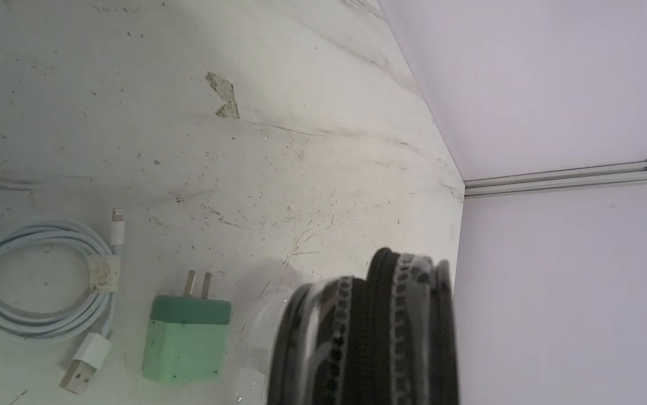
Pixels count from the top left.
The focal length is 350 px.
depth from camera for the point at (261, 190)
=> The depth is 30.5 centimetres.
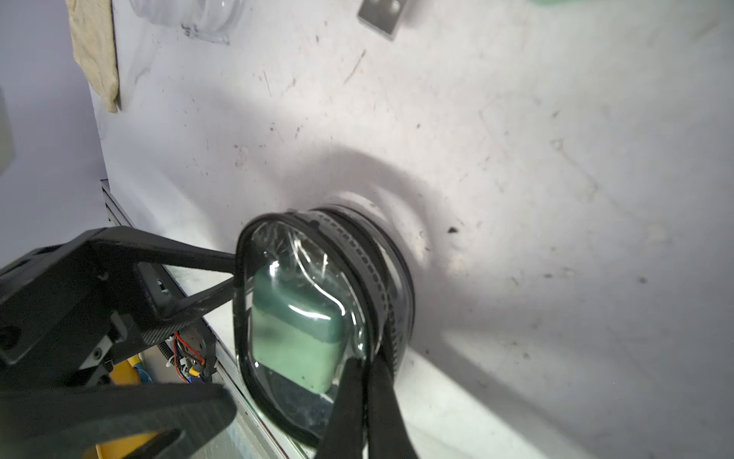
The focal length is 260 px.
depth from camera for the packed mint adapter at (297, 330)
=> The depth is 9.9 centimetres.
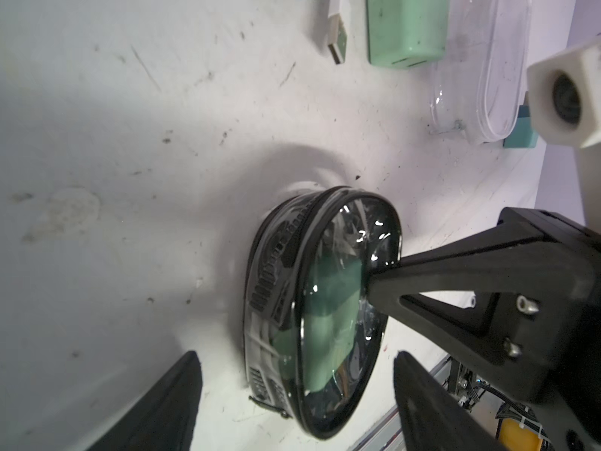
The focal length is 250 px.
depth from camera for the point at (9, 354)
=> The depth is 7.0 centimetres.
